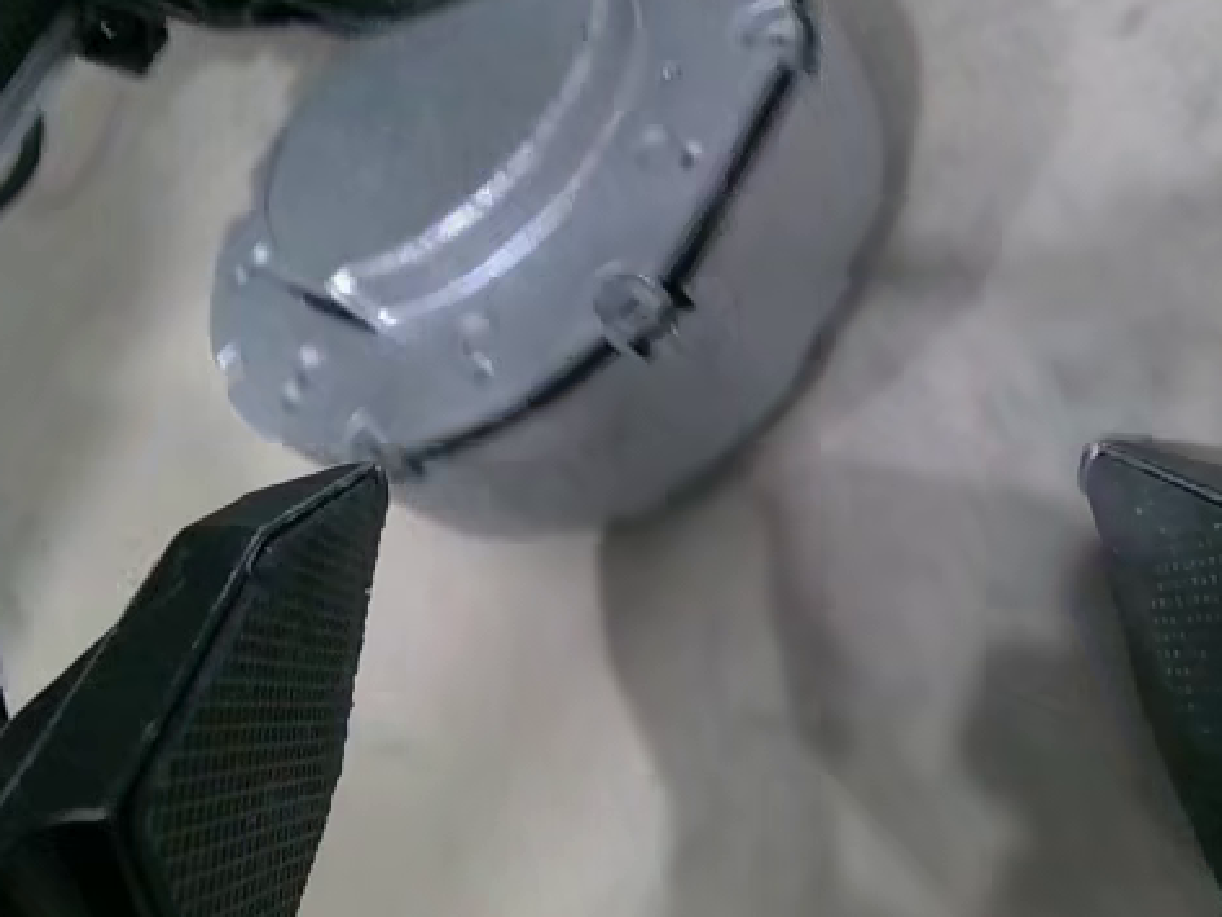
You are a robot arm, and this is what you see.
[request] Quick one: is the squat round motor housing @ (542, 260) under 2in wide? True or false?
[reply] False
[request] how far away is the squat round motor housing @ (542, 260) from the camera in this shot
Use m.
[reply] 0.11
